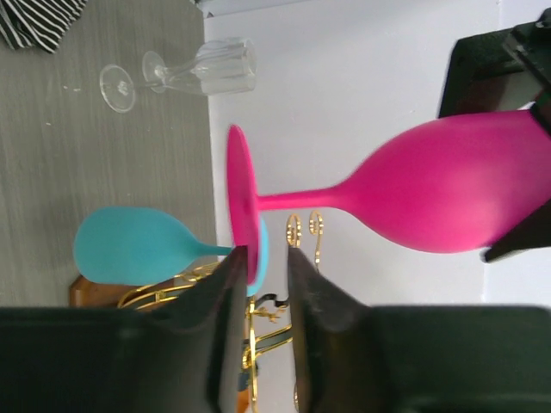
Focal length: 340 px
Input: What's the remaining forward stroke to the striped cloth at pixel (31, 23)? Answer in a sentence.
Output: Moving straight along its axis, the tool tip reaches the level of the striped cloth at pixel (31, 23) after 0.302 m.
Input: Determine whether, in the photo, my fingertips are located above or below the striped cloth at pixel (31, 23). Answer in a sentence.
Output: In the photo, the fingertips are below the striped cloth at pixel (31, 23).
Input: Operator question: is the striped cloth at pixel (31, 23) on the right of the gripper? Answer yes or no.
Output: No
